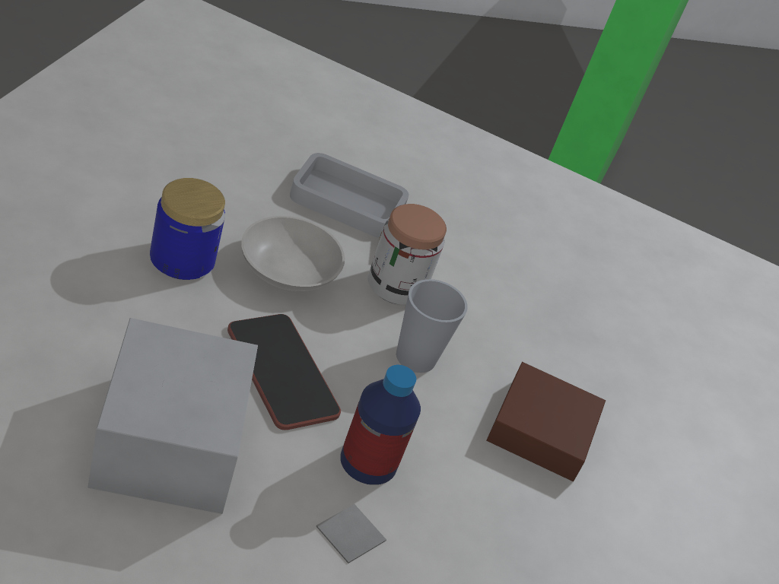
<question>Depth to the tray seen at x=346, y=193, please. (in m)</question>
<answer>Approximately 1.56 metres.</answer>
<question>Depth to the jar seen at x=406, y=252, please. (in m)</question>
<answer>Approximately 1.37 metres.</answer>
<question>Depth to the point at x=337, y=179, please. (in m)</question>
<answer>Approximately 1.58 metres.</answer>
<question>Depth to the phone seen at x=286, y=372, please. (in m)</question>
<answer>Approximately 1.29 metres.</answer>
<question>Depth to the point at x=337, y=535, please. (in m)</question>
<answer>Approximately 1.16 metres.</answer>
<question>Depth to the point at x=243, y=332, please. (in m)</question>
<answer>Approximately 1.32 metres.</answer>
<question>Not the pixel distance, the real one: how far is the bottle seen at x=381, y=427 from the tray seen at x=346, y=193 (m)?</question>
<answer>Looks like 0.47 metres.</answer>
